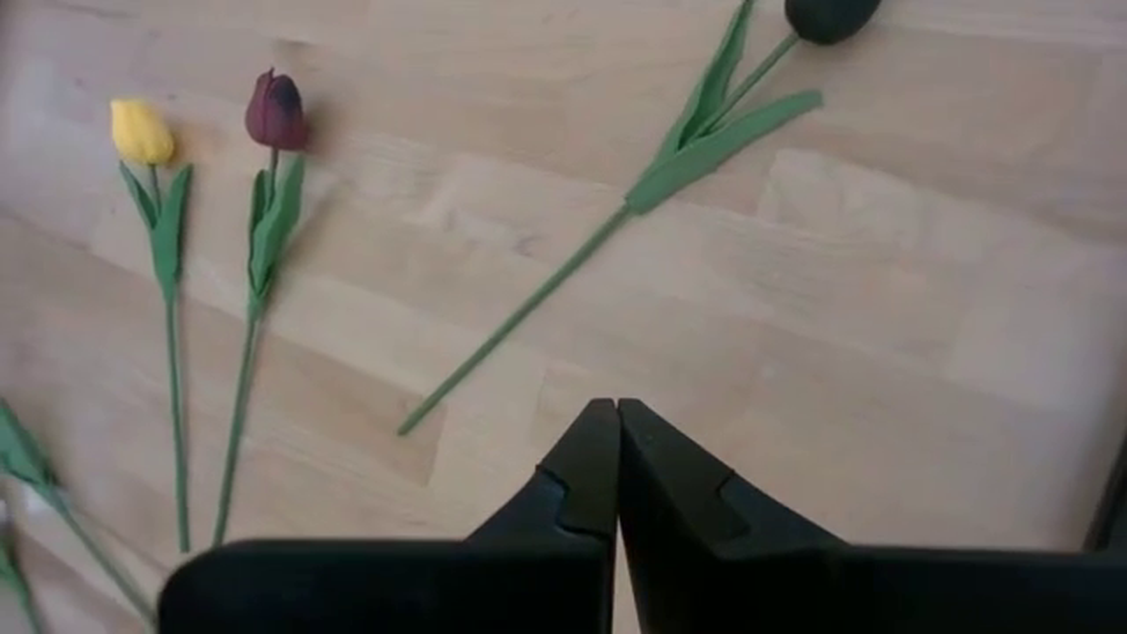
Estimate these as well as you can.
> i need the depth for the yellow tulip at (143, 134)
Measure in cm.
~39.0 centimeters
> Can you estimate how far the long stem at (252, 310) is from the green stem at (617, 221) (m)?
~0.250 meters
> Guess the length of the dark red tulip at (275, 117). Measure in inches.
~1.7 inches
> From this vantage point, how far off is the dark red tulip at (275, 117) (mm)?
~340 millimeters
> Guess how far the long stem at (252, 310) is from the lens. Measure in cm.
~37.3 centimeters
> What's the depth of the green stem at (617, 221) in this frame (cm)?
~29.3 centimeters
